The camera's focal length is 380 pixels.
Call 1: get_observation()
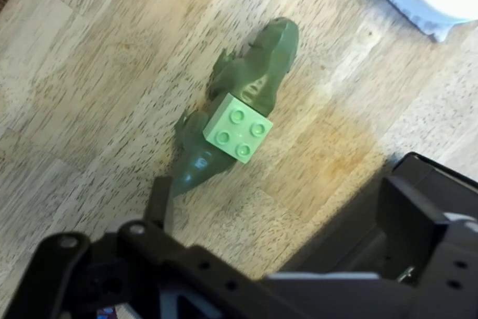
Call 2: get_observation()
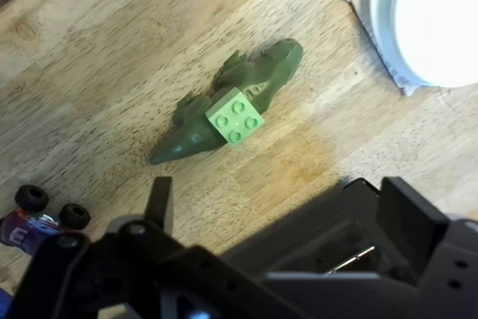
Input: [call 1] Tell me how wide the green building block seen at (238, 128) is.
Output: Somewhere near 3.6 centimeters.
